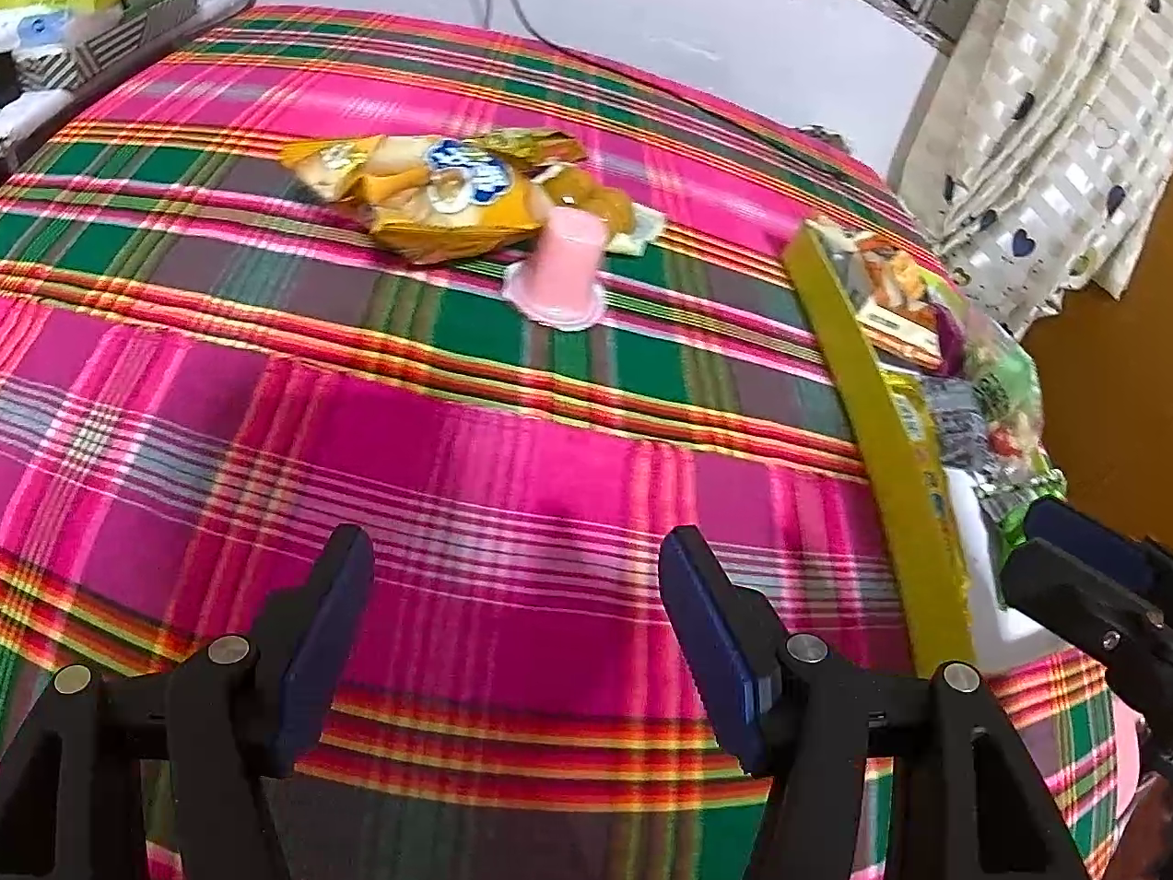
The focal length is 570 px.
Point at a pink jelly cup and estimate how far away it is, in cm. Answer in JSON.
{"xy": [553, 287], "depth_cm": 23.5}
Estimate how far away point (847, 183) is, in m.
0.492
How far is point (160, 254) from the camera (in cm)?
22.0
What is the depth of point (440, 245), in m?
0.221
